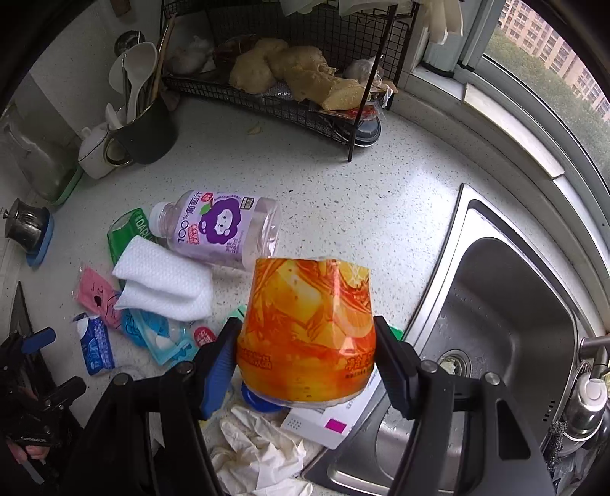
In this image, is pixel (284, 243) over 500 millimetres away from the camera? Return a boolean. False
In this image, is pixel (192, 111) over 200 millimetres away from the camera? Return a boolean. True
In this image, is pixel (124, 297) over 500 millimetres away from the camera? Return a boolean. False
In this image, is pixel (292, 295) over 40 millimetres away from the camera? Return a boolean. True
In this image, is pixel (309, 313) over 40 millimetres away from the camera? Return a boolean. True
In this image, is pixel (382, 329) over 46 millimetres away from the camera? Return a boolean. True
